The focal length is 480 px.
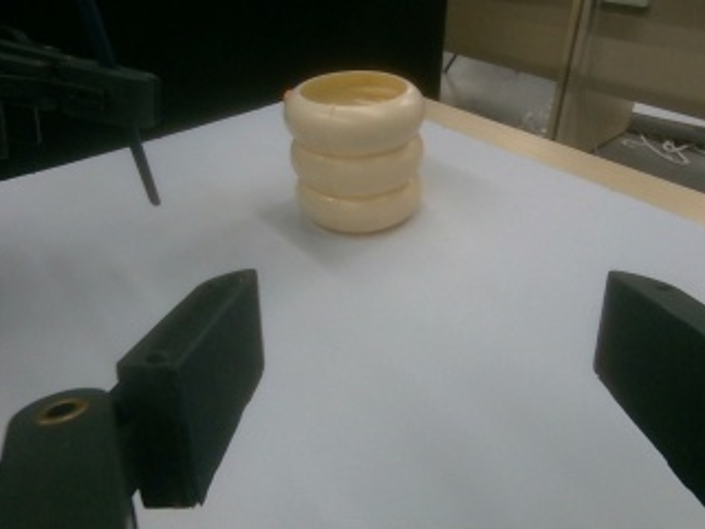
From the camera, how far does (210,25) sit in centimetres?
91.6

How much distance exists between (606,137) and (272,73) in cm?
154.3

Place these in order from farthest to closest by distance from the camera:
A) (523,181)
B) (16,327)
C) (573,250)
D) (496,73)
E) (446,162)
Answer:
(496,73), (446,162), (523,181), (573,250), (16,327)

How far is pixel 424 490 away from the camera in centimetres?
21.0

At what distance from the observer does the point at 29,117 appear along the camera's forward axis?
26.2 cm

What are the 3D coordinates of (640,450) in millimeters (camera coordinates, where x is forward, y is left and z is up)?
(216, -136, -88)

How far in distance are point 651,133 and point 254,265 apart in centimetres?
220.9

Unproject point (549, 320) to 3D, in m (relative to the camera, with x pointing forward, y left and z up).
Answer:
(0.285, -0.121, -0.034)

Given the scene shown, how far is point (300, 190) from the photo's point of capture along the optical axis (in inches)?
14.87

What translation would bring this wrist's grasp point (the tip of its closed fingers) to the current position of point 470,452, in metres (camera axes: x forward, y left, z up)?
(0.110, -0.039, -0.080)

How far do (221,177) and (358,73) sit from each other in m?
0.165

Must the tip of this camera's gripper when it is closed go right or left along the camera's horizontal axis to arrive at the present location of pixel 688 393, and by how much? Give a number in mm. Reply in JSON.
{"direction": "right", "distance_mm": 37}

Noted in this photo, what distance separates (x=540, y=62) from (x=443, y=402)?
1789mm

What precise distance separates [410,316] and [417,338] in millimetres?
19

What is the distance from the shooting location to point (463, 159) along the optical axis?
462 mm

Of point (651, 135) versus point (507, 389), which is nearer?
point (507, 389)

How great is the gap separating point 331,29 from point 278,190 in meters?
0.823

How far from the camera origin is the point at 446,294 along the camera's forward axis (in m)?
0.310

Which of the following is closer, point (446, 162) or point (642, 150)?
point (446, 162)

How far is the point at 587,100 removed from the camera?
67.20 inches

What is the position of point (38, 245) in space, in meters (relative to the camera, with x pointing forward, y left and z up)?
(0.381, 0.240, 0.014)

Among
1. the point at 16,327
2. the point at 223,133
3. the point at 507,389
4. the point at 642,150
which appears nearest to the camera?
the point at 507,389

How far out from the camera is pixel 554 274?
1.049 ft

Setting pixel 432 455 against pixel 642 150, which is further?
pixel 642 150

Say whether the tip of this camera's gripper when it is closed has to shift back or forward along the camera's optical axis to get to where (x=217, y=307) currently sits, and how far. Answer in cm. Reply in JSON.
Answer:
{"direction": "back", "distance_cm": 3.1}

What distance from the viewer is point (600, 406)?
235 mm

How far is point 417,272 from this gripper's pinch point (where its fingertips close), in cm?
22.0
